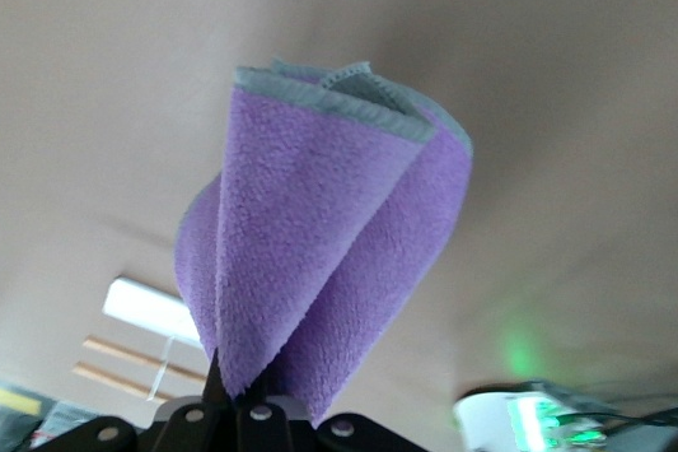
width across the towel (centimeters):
7.6
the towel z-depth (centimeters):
12.6
